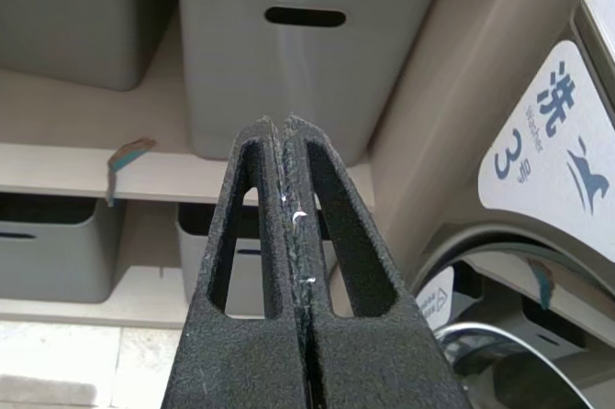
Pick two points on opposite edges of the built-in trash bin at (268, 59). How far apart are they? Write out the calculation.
Actual size ≈ 23.1 cm
Edges: (183, 54), (400, 67)
Size in the image = √((400 - 183)² + (67 - 54)²) = 217 px
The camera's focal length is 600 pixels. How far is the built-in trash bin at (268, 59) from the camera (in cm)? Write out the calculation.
Distance = focal length × actual size / size in the image = 600 × 23.1 / 217 = 63.9 cm
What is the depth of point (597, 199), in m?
0.323
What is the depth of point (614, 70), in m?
0.316
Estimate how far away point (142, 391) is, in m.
1.045
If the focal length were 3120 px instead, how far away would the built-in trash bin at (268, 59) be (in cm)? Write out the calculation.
Distance = focal length × actual size / size in the image = 3120 × 23.1 / 217 = 332.1 cm
